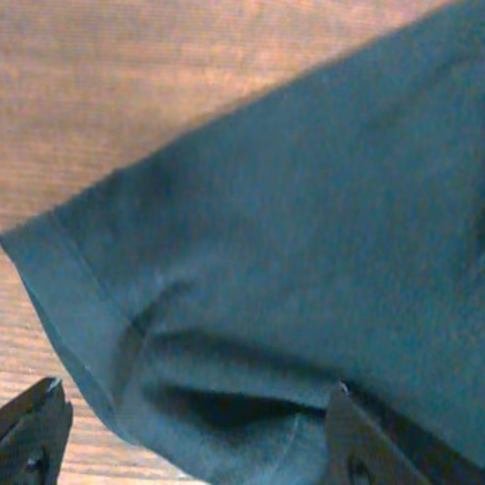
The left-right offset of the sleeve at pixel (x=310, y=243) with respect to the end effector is 42 millimeters to the right.
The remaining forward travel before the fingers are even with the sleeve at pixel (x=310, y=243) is 77 millimeters.
